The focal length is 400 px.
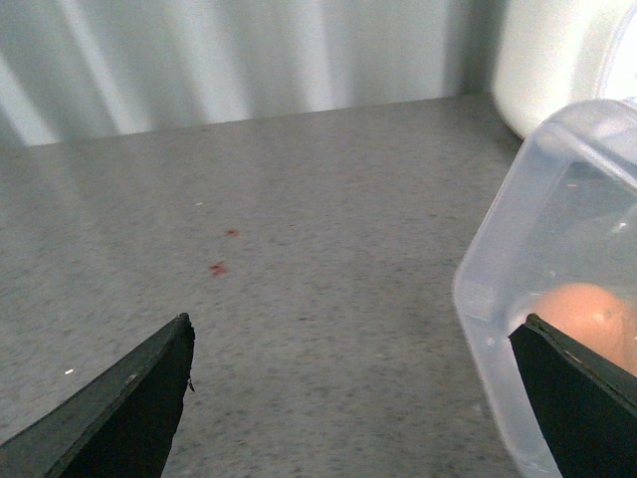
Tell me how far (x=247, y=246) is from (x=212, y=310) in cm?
7.2

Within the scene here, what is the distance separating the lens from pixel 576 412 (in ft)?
0.258

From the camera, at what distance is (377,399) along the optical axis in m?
0.196

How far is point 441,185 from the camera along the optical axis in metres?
0.362

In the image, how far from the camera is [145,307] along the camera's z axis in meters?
0.277

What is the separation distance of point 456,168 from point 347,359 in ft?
0.809

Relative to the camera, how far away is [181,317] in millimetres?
99

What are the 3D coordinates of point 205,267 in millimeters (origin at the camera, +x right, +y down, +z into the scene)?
(-87, 17, 307)

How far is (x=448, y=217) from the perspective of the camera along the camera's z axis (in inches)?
12.55

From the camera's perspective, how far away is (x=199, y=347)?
0.241 metres

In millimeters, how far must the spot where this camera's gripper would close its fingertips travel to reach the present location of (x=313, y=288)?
170

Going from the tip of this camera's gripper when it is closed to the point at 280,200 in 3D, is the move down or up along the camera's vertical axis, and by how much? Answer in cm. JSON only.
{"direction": "up", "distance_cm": 6.4}

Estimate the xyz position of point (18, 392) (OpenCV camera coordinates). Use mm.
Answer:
(-176, 87, 231)

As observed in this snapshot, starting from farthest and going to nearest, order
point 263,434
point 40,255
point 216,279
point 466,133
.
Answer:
point 466,133
point 40,255
point 216,279
point 263,434

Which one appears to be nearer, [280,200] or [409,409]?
[409,409]

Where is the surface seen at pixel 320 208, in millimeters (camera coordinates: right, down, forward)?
(3, -33, 357)

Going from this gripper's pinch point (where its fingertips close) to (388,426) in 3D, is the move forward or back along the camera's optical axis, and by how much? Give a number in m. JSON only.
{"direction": "forward", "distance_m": 0.083}

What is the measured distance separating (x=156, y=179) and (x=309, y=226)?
0.229 meters

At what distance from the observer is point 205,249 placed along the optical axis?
0.328 m

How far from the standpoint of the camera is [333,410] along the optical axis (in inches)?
7.67

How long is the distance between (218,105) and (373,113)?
22.9 centimetres

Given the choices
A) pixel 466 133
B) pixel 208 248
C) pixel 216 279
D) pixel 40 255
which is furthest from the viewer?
pixel 466 133

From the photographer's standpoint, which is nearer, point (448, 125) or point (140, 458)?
point (140, 458)

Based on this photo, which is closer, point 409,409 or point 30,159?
point 409,409

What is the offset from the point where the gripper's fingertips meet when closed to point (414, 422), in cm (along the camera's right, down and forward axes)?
(3.6, 6.1, 8.2)

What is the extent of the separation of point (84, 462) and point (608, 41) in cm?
35.3

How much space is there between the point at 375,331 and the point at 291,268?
3.40 inches
